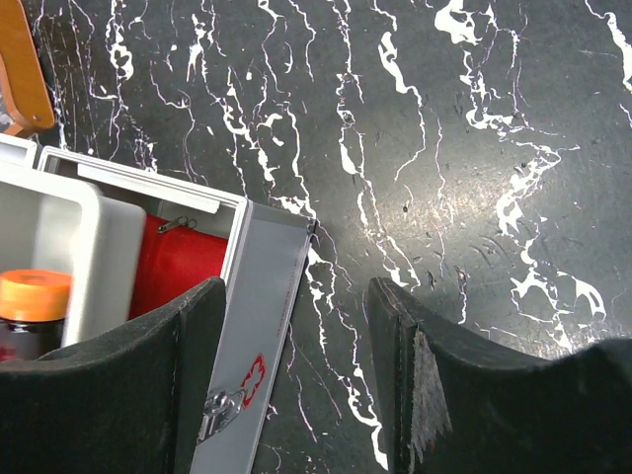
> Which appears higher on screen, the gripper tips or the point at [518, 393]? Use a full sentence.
The gripper tips are higher in the image.
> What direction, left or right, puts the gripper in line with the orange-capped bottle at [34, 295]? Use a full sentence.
The orange-capped bottle at [34, 295] is positioned to the gripper's left.
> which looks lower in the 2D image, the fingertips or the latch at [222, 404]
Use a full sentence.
The latch at [222, 404] is lower in the 2D image.
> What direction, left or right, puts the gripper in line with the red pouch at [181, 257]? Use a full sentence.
The red pouch at [181, 257] is positioned to the gripper's left.
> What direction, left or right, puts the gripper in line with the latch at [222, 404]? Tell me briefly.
The latch at [222, 404] is positioned to the gripper's left.
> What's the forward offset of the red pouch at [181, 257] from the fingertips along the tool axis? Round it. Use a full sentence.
In the gripper's forward direction, the gap from the tips to the red pouch at [181, 257] measures 11 centimetres.
